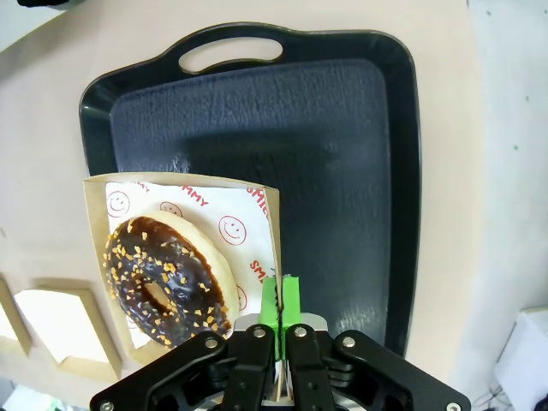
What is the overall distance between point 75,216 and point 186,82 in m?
0.19

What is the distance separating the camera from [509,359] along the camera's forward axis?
49.54 inches

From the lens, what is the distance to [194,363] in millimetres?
85

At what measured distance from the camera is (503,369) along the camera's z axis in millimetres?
1300

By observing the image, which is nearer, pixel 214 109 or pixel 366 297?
pixel 214 109

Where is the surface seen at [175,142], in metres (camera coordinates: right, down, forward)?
(-0.087, -0.062, 0.258)

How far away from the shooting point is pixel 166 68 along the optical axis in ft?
0.74

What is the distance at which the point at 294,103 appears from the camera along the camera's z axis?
0.800ft

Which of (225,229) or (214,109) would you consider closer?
(225,229)

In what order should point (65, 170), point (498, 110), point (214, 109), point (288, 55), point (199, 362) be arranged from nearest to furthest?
point (199, 362), point (288, 55), point (214, 109), point (65, 170), point (498, 110)

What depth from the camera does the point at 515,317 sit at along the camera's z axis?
125.7 cm

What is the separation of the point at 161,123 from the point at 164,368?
0.22 m

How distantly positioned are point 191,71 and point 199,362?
8.99 inches

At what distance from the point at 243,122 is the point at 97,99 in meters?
0.14

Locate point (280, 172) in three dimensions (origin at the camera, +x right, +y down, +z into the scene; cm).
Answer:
(0.4, -3.4, 26.2)

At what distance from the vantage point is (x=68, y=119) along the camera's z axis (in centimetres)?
26.2

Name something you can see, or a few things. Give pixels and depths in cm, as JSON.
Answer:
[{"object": "chocolate donut", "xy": [167, 274], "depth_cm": 14.6}, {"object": "paper-lined box", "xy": [116, 201], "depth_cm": 16.3}, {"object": "black tray", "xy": [334, 128], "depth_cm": 24.8}]

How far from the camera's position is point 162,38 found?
235 mm
